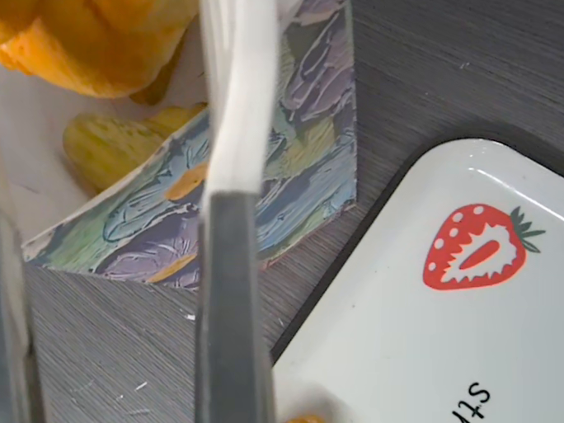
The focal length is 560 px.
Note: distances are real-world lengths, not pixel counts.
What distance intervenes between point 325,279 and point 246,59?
0.309 meters

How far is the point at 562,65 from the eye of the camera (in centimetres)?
40.1

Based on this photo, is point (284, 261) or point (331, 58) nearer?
point (331, 58)

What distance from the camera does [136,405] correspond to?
1.243 ft

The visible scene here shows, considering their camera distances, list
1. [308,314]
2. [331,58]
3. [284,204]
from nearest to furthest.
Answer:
1. [331,58]
2. [284,204]
3. [308,314]

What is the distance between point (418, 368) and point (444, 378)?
14 millimetres

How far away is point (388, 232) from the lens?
0.384 m

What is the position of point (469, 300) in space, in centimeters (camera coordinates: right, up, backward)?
(10.5, -5.0, -37.5)

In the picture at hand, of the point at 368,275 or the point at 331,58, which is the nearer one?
the point at 331,58

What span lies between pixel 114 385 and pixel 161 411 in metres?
0.038

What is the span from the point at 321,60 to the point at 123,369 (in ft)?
0.936

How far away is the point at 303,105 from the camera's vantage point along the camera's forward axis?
0.190m

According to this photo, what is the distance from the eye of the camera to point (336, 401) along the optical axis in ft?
1.206

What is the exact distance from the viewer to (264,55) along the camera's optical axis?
7.4 centimetres

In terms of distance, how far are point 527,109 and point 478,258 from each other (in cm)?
9.4

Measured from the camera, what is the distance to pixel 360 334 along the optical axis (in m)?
0.374

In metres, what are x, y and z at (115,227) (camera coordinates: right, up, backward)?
(-0.053, -0.005, -0.168)

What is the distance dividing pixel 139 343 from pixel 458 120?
0.254 metres

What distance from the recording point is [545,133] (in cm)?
39.5

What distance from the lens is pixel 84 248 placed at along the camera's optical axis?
0.163 m

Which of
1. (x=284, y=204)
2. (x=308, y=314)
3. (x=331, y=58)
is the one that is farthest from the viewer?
(x=308, y=314)

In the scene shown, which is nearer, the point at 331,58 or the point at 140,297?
the point at 331,58

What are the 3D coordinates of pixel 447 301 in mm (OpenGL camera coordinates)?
(93, -51, -375)
